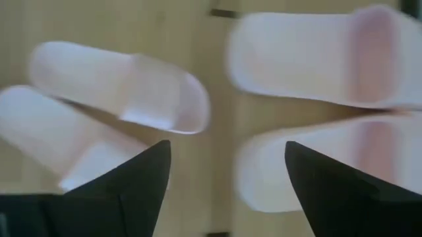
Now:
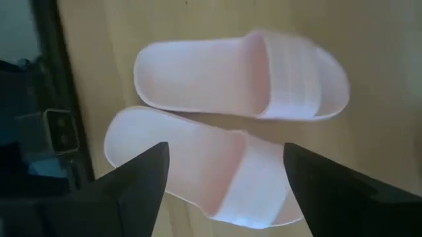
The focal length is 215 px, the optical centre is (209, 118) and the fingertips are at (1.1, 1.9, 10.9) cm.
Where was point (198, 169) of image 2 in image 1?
[68, 146]
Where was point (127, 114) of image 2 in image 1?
[18, 90]
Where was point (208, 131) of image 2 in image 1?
[84, 120]
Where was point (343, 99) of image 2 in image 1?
[200, 123]
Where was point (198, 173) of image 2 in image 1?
[66, 149]
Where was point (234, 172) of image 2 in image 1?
[86, 152]
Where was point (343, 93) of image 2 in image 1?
[202, 118]
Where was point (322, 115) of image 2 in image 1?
[181, 130]
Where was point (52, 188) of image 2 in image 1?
out of view
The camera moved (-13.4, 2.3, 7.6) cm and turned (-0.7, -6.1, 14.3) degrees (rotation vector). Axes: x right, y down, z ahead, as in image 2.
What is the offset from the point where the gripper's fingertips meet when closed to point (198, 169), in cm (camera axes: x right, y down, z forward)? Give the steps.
Match in image 1: (68, 146)
Lens distortion: small
Corrected for the turn = (68, 146) rotated by (0.7, 6.1, -14.3) degrees = (109, 171)
Parallax in x = 109 - 198 = -89 px
Pixels from centre = 109 - 209 = -100 px
Depth = (focal length * move right - pixels from centre * move ahead) / parallax = (215 * (-13.4) - (-100) * 7.6) / (-89) = (-2881 - (-760)) / (-89) = -2121 / (-89) = 23.8 cm
Right of the camera = (x - centre x) * depth / focal length = (198 - 209) * 23.8 / 215 = -1.2 cm
Down from the camera = (y - centre y) * depth / focal length = (169 - 118) * 23.8 / 215 = 5.6 cm
From the fingertips = (right, down, depth) - fingertips = (-1.2, 5.6, 23.8) - (1.1, 1.9, 10.9) = (-2.3, 3.7, 12.9) cm
Between the fingers? no
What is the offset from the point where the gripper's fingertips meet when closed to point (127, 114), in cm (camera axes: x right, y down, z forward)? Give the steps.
Match in image 1: (18, 90)
Lens distortion: small
Corrected for the turn = (18, 90) rotated by (0.7, 6.1, -14.3) degrees = (54, 131)
Parallax in x = 54 - 127 = -73 px
Pixels from centre = 54 - 209 = -155 px
Depth = (focal length * move right - pixels from centre * move ahead) / parallax = (215 * (-13.4) - (-155) * 7.6) / (-73) = (-2881 - (-1178)) / (-73) = -1703 / (-73) = 23.3 cm
Right of the camera = (x - centre x) * depth / focal length = (127 - 209) * 23.3 / 215 = -8.9 cm
Down from the camera = (y - centre y) * depth / focal length = (114 - 118) * 23.3 / 215 = -0.4 cm
From the fingertips = (right, down, depth) - fingertips = (-8.9, -0.4, 23.3) - (1.1, 1.9, 10.9) = (-10.0, -2.3, 12.4) cm
Between the fingers? no
